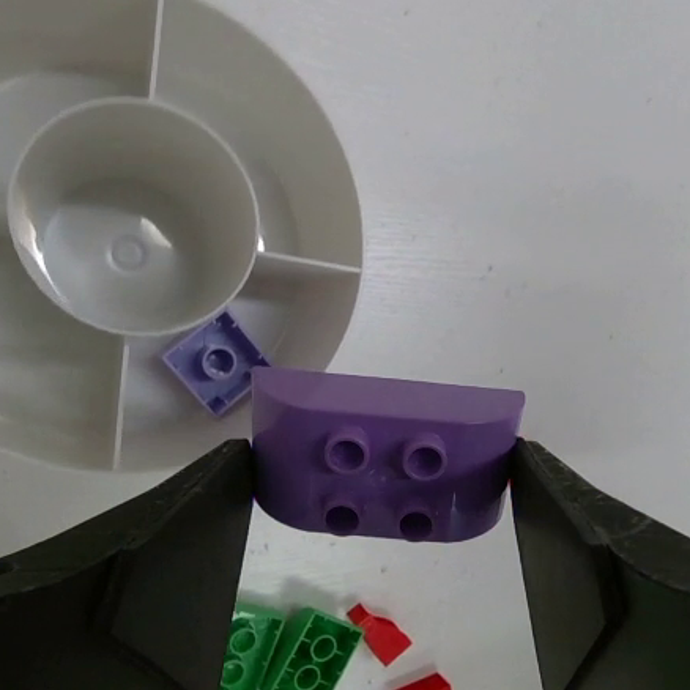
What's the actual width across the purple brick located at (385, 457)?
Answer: Edge to edge, the purple brick located at (385, 457) spans 0.035 m.
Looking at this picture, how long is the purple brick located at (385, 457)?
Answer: Physically, the purple brick located at (385, 457) is about 0.057 m in length.
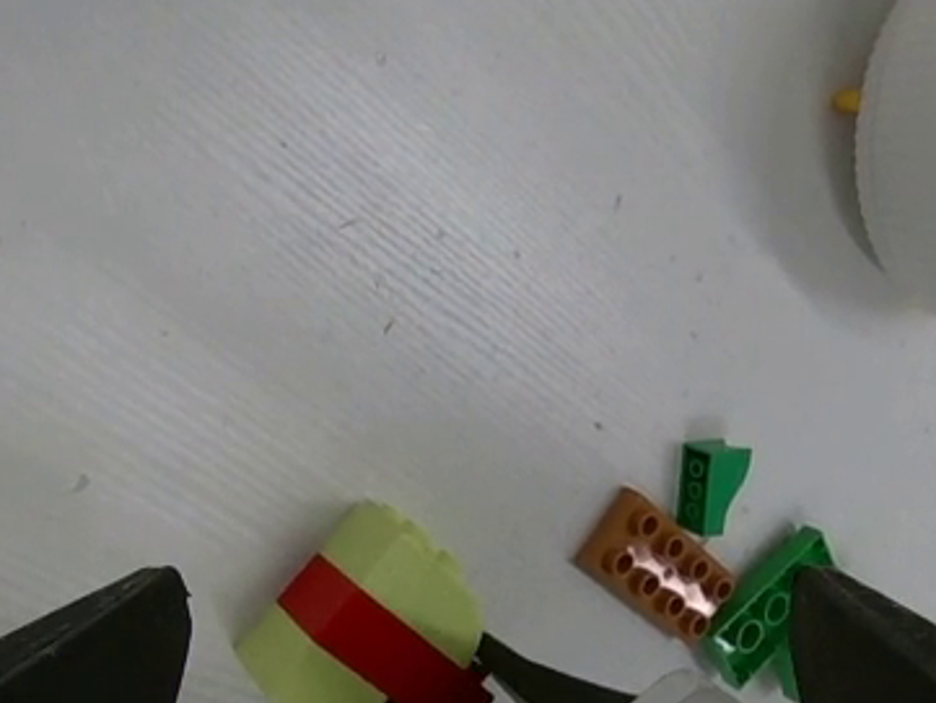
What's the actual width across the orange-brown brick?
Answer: Edge to edge, the orange-brown brick spans 0.033 m.
